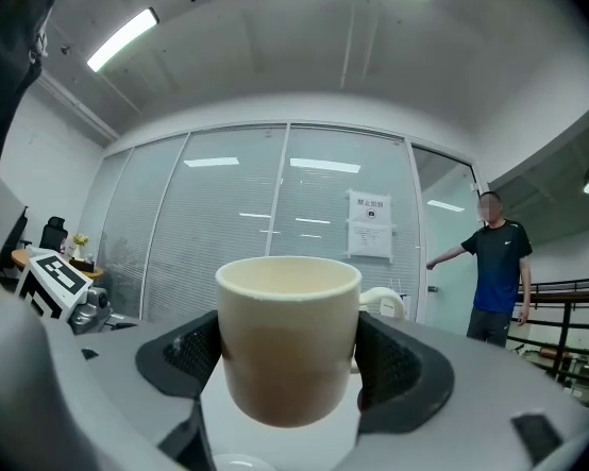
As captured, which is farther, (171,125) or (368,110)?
(171,125)

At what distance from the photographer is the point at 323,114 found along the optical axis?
129.8 cm

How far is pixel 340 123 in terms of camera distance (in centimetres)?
123.8

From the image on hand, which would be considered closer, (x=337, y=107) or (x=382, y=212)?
(x=382, y=212)

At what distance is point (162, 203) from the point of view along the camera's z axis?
1190mm

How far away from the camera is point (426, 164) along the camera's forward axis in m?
1.197

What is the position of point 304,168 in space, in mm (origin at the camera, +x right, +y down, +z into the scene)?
(80, -514, 1177)

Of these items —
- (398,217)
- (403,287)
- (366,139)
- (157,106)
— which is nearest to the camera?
(403,287)

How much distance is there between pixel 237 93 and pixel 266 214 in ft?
5.348

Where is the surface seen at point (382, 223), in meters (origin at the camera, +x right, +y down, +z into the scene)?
(0.611, -0.080, 1.047)

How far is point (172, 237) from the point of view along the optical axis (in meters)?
1.113

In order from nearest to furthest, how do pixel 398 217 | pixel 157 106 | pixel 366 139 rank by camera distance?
pixel 398 217 → pixel 366 139 → pixel 157 106

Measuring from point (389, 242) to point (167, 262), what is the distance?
1.677 metres

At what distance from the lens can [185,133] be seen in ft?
4.471

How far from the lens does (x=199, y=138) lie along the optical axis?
4.390 feet

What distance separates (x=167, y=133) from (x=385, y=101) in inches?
100.15

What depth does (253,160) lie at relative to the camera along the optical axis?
1.218m

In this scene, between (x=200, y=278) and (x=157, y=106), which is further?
(x=157, y=106)

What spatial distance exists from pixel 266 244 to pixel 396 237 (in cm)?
89.9

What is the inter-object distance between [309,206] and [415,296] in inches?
38.12

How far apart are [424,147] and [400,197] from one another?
707mm

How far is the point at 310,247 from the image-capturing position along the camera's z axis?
1.050 meters

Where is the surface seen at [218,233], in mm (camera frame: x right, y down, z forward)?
(-552, -15, 1097)
